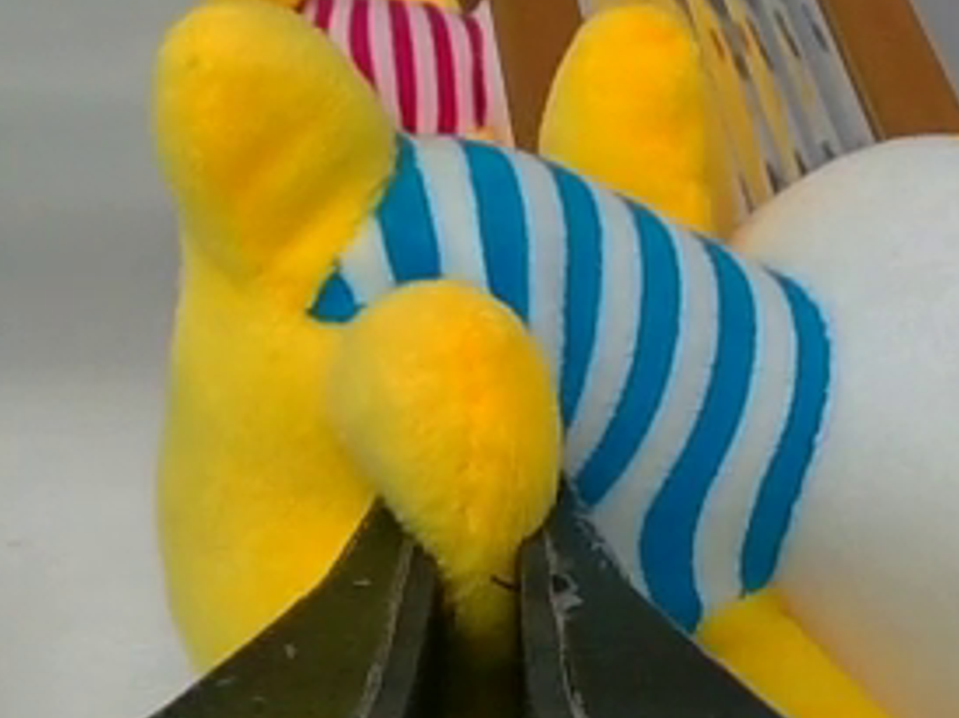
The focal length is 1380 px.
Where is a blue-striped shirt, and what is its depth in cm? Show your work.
Pixel: (687, 351)
Opposite edges: (399, 168), (792, 500)
Span in pixels = √((792 - 399)² + (500 - 168)²) = 514 px
Physical span ≈ 6.1 cm
Depth = focal length × physical span / span in pixels = 1380 × 6.1 / 514 = 16.4 cm
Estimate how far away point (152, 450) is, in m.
0.57
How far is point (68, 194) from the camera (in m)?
0.66
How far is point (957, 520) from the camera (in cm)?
15.6
